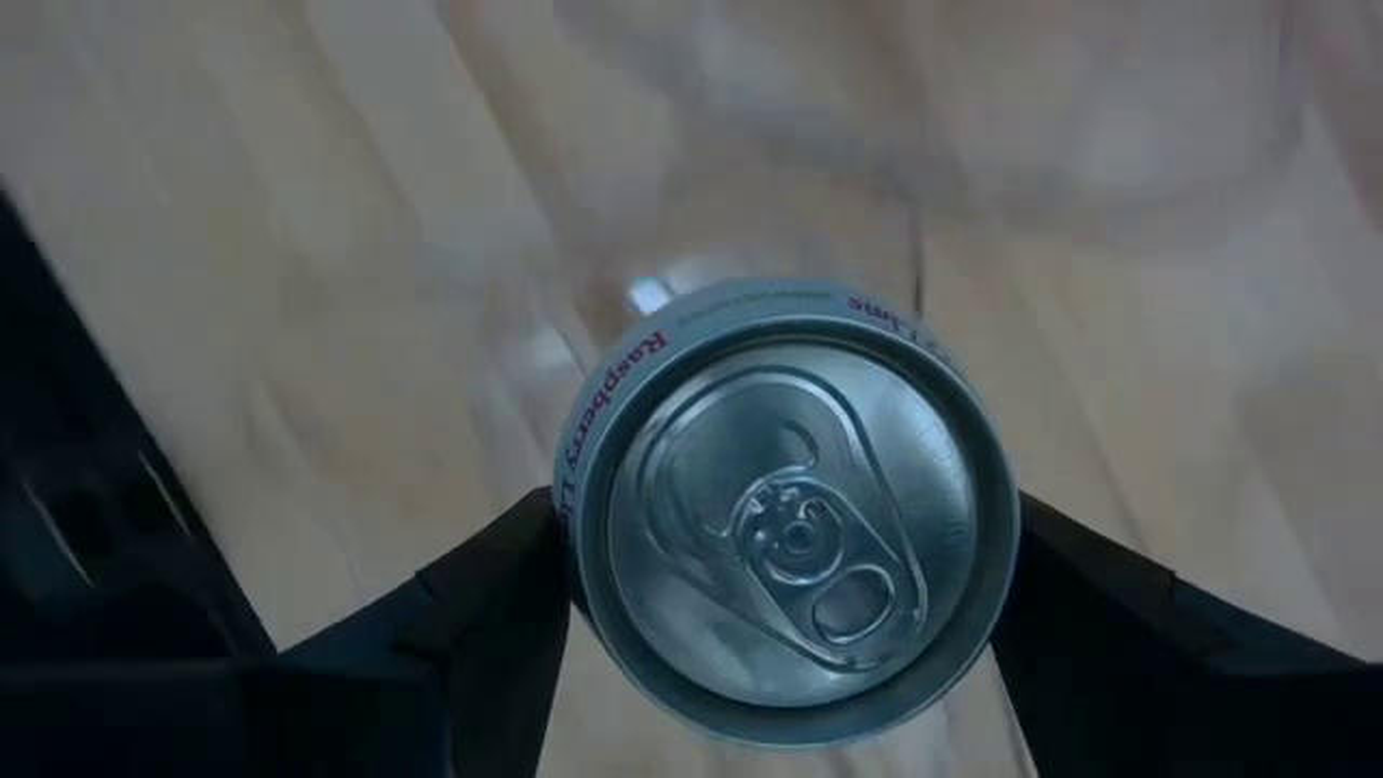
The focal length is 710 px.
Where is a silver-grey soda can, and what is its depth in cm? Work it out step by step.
Location: (785, 495)
Edges: (727, 285), (851, 737)
Span in pixels = √((851 - 727)² + (737 - 285)²) = 469 px
Real span ≈ 5.8 cm
Depth = focal length × real span / span in pixels = 710 × 5.8 / 469 = 8.8 cm
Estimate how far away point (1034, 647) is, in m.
0.083
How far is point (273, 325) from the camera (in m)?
0.290
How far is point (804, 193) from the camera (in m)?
0.258
